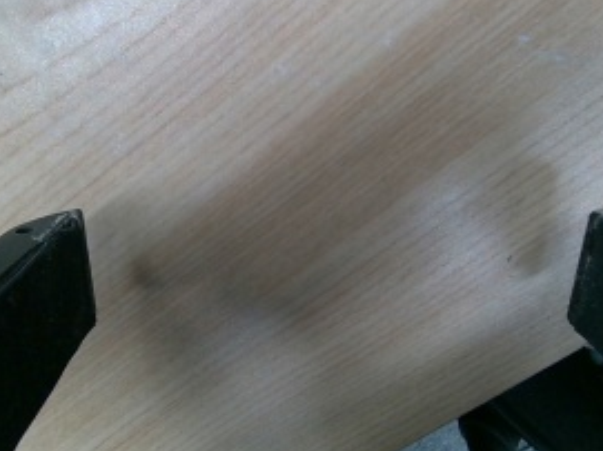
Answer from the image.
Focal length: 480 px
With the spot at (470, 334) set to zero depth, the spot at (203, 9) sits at -30 millimetres.
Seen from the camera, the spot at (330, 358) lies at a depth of 127 millimetres.
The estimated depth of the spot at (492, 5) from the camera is 93 millimetres.
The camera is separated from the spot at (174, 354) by 128 millimetres.
